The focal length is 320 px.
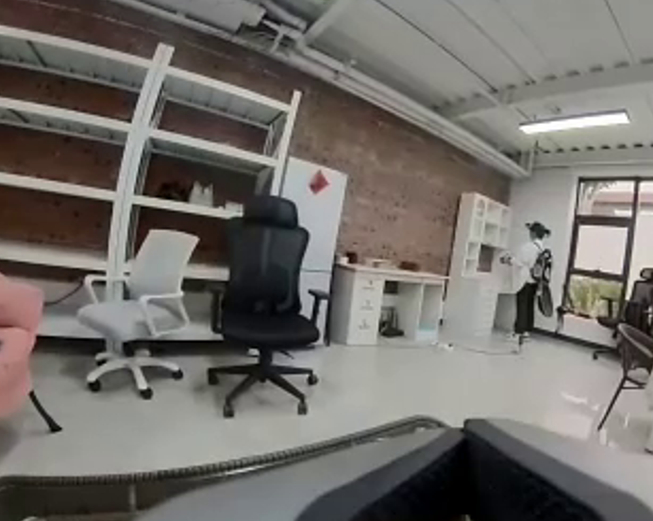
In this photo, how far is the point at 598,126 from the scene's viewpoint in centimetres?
248.9

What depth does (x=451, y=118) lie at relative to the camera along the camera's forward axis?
3.139 metres

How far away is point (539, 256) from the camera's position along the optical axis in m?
2.918

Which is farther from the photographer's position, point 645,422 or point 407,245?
point 407,245

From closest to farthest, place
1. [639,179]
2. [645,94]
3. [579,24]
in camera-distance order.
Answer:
1. [579,24]
2. [645,94]
3. [639,179]

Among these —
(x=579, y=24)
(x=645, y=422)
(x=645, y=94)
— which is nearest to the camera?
(x=645, y=422)

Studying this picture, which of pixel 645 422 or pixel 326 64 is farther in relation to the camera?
pixel 326 64

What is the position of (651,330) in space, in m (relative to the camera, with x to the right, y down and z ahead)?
(3.086, 0.714, 1.991)

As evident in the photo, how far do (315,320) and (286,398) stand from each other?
0.453 metres

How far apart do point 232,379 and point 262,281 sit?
0.576m

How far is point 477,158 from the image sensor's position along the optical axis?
3.723m

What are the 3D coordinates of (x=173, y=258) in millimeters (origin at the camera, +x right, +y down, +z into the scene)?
(-808, -13, 1741)

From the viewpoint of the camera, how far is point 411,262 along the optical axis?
3.408 m

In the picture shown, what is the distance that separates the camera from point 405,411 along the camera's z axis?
5.283 ft

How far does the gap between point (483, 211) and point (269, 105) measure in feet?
8.808

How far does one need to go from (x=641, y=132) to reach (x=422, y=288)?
3035 millimetres

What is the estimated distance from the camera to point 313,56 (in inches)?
95.91

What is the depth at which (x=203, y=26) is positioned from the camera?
2187 mm

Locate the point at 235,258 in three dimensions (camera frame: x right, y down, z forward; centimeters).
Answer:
(-50.7, -1.3, 185.5)

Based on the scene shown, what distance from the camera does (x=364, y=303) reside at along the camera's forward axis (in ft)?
8.731

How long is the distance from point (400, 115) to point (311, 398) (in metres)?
2.721

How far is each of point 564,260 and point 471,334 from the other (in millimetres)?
1633
